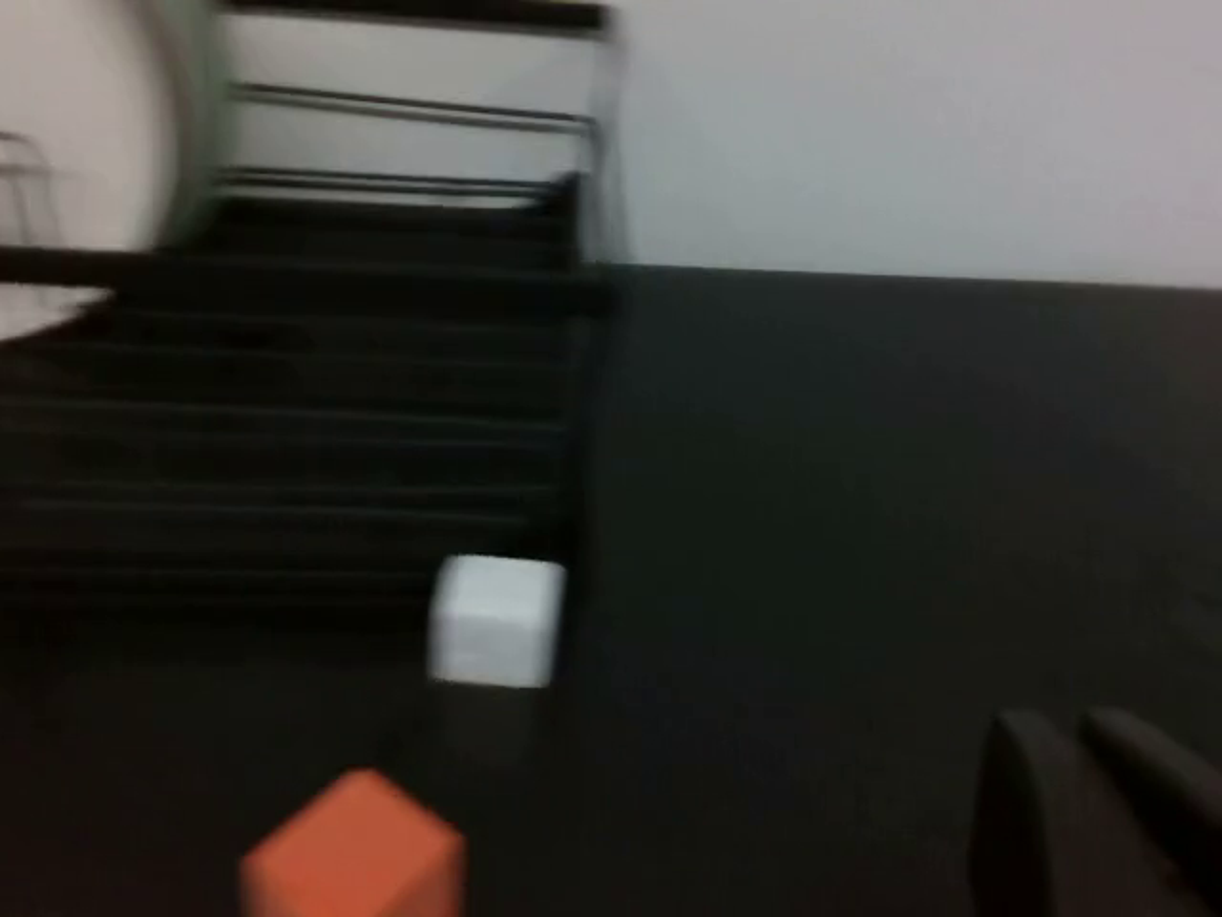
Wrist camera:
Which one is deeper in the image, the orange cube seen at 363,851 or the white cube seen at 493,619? The white cube
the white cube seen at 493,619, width Around 0.042 m
